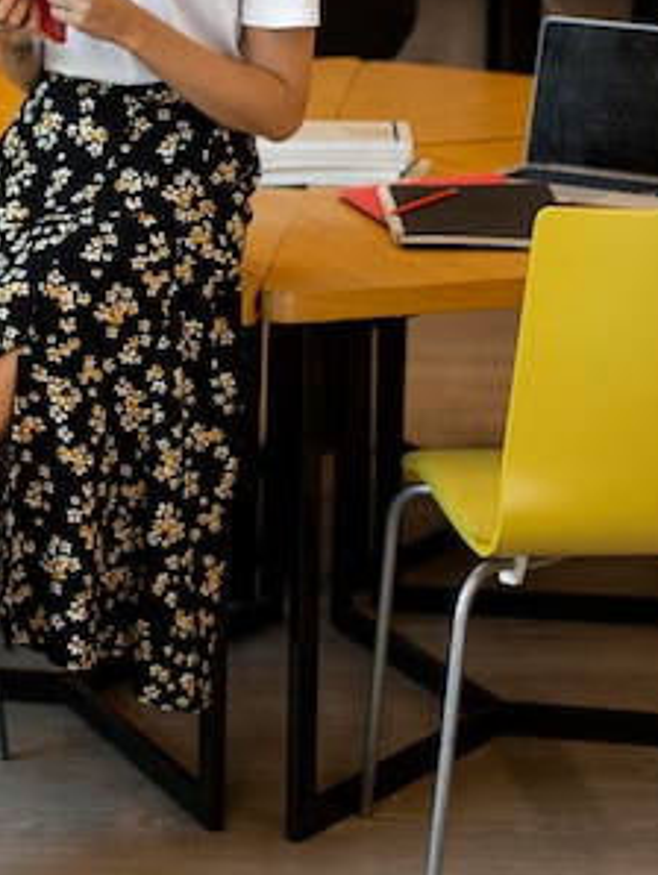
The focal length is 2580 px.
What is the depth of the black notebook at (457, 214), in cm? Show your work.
Endpoints: (380, 200), (553, 203)
Physical size ~ 21.5 cm
Apparent size = sqrt((553 - 380)**2 + (203 - 200)**2) = 173 px
Distance = focal length * physical size / apparent size = 2580 * 21.5 / 173 = 320.6 cm
